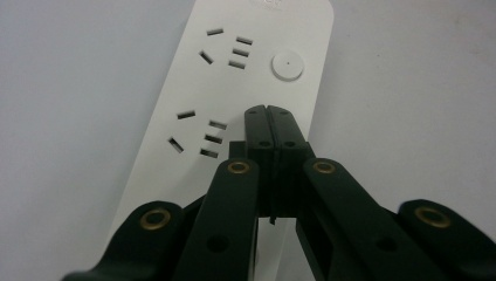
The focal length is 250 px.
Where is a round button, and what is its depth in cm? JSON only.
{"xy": [287, 66], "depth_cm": 11.7}
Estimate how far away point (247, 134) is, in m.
0.088
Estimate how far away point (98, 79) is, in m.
0.145
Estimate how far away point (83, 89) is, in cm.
14.3
